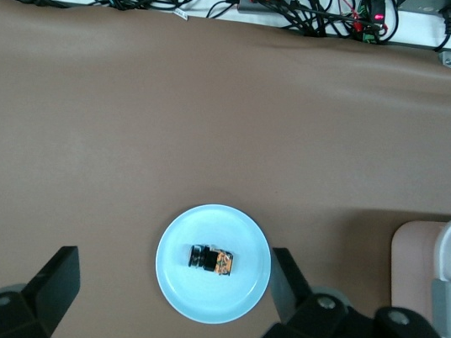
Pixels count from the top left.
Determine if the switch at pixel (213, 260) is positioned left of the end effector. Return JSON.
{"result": false}
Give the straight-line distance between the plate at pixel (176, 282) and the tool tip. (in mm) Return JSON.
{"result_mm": 403}
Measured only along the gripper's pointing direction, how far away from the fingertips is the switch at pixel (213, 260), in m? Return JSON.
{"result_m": 0.337}
